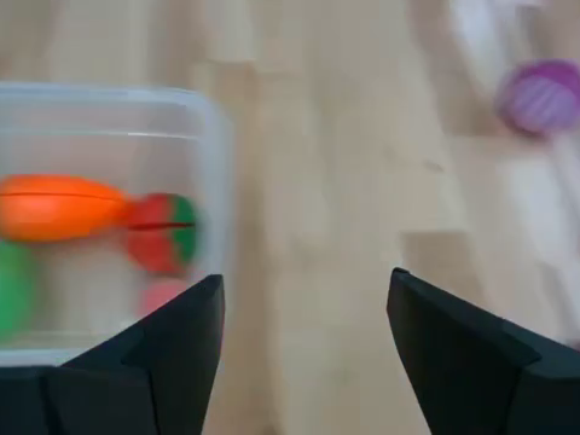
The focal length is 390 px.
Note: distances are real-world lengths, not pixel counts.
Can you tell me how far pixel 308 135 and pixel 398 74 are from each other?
3.84 inches

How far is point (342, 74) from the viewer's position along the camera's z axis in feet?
1.02

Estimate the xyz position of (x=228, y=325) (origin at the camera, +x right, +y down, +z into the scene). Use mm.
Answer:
(-35, 62, 224)

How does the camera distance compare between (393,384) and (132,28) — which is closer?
(393,384)

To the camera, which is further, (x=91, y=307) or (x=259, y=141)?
(x=259, y=141)

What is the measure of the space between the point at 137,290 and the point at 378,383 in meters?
0.15

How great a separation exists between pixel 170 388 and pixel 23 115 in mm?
237

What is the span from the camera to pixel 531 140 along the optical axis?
0.31 metres

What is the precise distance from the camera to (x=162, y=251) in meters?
0.21

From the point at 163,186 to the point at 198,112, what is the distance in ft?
0.28

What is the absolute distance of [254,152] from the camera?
0.27 m

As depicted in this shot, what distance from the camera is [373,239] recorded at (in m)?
0.26

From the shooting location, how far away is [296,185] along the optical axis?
0.27 m

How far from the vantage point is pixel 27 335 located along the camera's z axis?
0.21 meters

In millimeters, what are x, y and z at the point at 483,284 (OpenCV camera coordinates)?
(123, 43, 255)

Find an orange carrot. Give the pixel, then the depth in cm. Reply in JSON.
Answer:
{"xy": [46, 207], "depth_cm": 19.7}

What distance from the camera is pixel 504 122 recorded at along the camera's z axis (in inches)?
12.24

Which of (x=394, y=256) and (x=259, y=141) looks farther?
(x=259, y=141)
